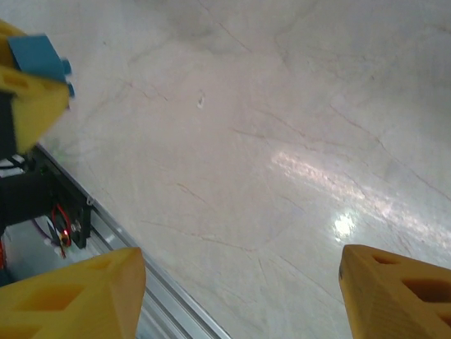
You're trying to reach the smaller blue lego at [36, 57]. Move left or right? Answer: left
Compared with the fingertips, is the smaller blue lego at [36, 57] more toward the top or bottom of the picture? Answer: top
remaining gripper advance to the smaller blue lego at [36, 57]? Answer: approx. 9.8cm
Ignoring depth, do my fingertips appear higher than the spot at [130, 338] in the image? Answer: yes
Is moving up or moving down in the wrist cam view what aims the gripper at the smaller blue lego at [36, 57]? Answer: up
